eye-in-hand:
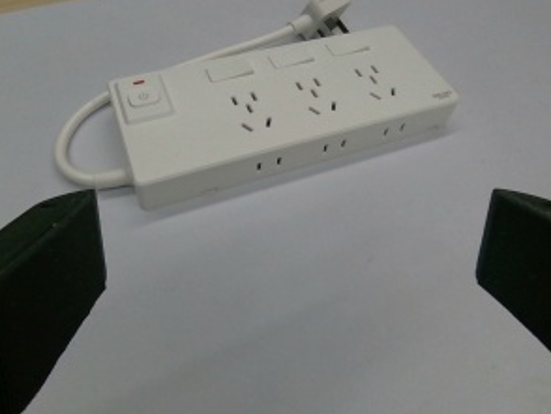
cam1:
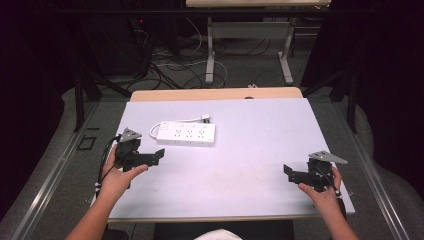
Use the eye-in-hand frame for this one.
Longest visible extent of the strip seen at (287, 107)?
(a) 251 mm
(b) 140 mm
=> (a) 251 mm
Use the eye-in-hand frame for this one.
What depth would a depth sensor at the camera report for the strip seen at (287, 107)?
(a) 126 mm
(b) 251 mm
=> (b) 251 mm
